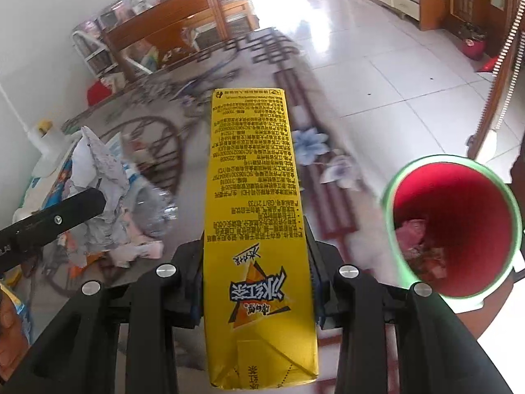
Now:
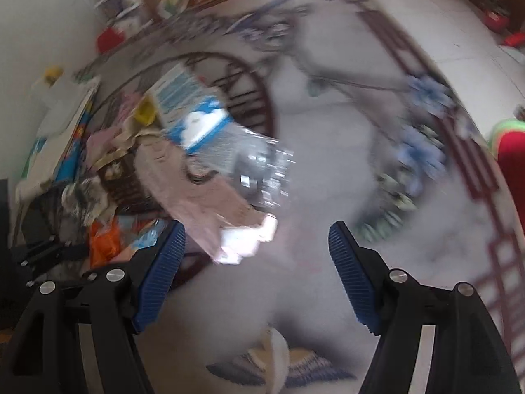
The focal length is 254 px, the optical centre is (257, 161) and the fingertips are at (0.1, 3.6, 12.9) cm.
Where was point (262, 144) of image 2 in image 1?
[151, 192]
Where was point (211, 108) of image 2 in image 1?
[125, 168]
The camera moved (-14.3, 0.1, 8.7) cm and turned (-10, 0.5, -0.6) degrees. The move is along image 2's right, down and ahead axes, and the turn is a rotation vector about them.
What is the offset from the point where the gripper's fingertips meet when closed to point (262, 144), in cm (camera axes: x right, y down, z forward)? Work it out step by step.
In image 1: (151, 192)
Lens distortion: too large to triangulate
Depth by eye ≈ 21.6 cm
Right of the camera = (x − centre x) × depth ÷ focal length = (262 − 257) × 21.6 ÷ 254 = 0.4 cm
Down from the camera = (y − centre y) × depth ÷ focal length = (144 − 161) × 21.6 ÷ 254 = -1.4 cm
From the fingertips = (right, down, depth) − fingertips = (0.4, -1.4, 21.6) − (0.1, 3.6, 12.9) = (0.3, -5.0, 8.7) cm
Would the fingertips close on that exact spot? no
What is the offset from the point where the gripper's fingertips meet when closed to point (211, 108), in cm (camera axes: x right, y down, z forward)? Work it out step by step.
In image 1: (125, 168)
Lens distortion: too large to triangulate
Depth by eye ≈ 21.5 cm
Right of the camera = (x − centre x) × depth ÷ focal length = (211 − 257) × 21.5 ÷ 254 = -3.9 cm
Down from the camera = (y − centre y) × depth ÷ focal length = (108 − 161) × 21.5 ÷ 254 = -4.5 cm
From the fingertips = (right, down, depth) − fingertips = (-3.9, -4.5, 21.5) − (0.1, 3.6, 12.9) = (-4.0, -8.1, 8.6) cm
Would the fingertips close on that exact spot? no
